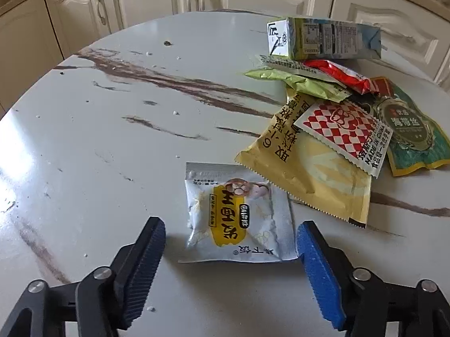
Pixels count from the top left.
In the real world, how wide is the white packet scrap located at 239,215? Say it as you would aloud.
Fifty-five millimetres.
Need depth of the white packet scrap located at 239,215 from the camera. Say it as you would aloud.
One hundred thirty-three millimetres.
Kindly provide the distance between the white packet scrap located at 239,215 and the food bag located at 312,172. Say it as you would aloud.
Fifty-five millimetres.
